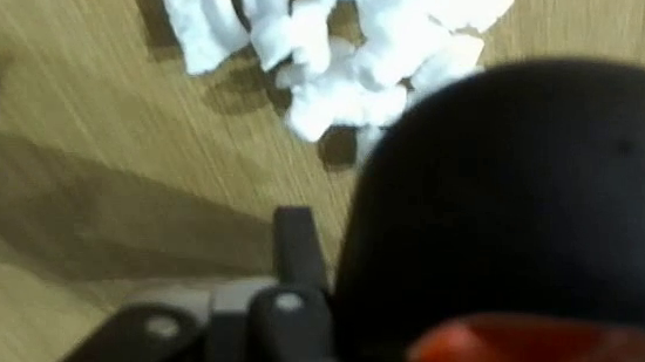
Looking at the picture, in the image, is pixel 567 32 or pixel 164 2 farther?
pixel 567 32

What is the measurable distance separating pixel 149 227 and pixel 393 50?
0.406 feet

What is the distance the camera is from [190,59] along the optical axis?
0.810 ft

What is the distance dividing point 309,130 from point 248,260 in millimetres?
92

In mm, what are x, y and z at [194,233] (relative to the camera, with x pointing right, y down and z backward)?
(-49, 20, -325)

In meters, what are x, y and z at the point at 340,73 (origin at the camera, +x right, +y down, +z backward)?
(0.005, -0.033, -0.262)

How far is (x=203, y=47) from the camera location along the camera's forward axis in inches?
9.67

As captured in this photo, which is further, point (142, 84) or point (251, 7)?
point (142, 84)

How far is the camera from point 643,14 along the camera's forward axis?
0.273 m

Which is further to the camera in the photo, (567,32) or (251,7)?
(567,32)

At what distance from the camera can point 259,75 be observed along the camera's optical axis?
0.268 metres

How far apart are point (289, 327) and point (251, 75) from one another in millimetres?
157

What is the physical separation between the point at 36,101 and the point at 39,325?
0.134m

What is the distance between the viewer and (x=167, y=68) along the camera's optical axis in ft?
0.853

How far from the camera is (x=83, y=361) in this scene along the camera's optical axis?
109mm

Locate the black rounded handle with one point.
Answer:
(557, 196)

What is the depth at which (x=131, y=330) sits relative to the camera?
11.6 centimetres

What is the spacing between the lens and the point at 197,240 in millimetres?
329
